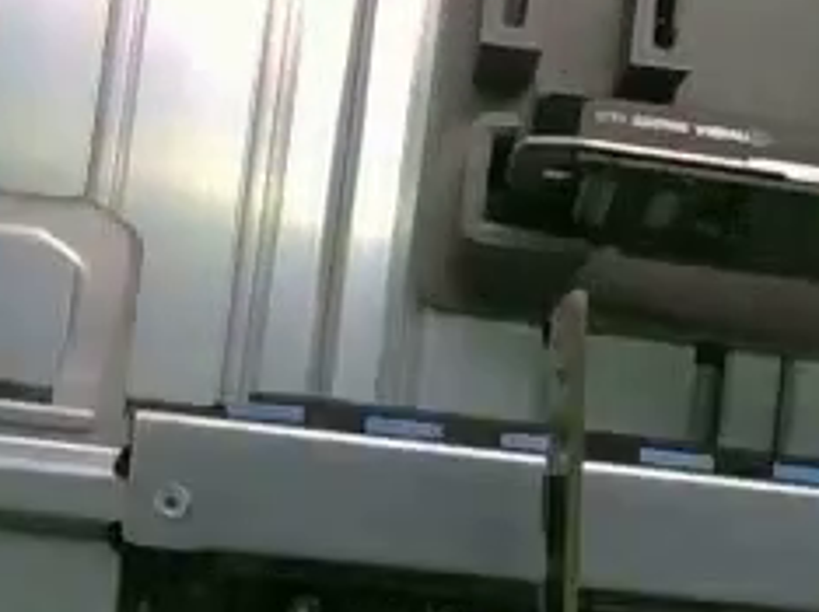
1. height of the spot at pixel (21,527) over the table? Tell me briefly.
Its height is 15.5 cm.
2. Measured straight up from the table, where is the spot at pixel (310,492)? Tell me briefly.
It's 16.1 cm up.
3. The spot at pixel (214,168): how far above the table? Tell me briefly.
It's 0.0 cm up.
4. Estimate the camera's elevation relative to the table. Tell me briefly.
It's 34.7 cm up.
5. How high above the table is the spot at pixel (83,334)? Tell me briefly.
Its height is 12.7 cm.
